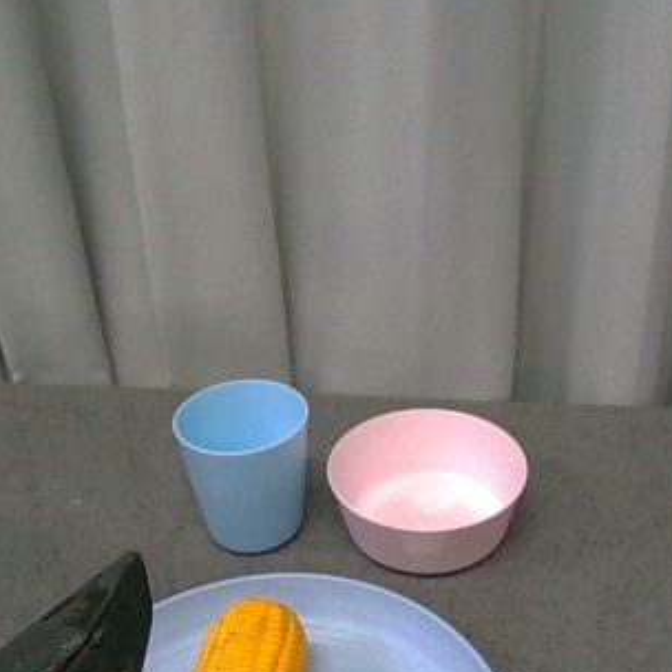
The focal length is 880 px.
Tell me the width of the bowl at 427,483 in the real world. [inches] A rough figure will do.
Approximately 4 inches.

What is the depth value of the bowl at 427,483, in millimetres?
About 581 millimetres.

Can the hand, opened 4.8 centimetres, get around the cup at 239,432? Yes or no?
no

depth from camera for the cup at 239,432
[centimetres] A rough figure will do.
About 55 centimetres.

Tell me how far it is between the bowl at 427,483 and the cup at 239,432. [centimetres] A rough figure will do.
Close to 13 centimetres.

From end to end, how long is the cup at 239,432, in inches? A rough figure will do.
around 4 inches

